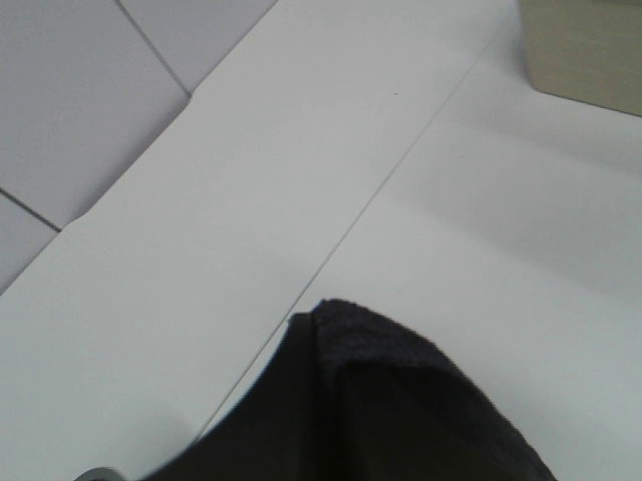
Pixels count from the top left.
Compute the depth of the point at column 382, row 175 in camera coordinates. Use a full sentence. The image puts the point at column 382, row 175 at a depth of 30.7 in.
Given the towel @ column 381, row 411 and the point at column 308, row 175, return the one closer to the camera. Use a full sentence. In the depth comparison of the towel @ column 381, row 411 and the point at column 308, row 175, the closer one is the towel @ column 381, row 411.
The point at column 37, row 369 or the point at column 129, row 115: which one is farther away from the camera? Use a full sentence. In terms of distance to the camera, between the point at column 37, row 369 and the point at column 129, row 115 the larger belongs to the point at column 129, row 115.
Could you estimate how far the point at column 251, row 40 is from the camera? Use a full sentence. As far as I can tell, the point at column 251, row 40 is 45.6 in from the camera.
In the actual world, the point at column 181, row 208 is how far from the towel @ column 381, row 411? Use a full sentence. The estimated distance from the towel @ column 381, row 411 to the point at column 181, row 208 is 35.4 in.
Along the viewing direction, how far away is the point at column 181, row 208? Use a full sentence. From the lens, the point at column 181, row 208 is about 36.7 in away.
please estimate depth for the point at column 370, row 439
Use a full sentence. Along the camera's viewing axis, the point at column 370, row 439 is 2.7 in out.
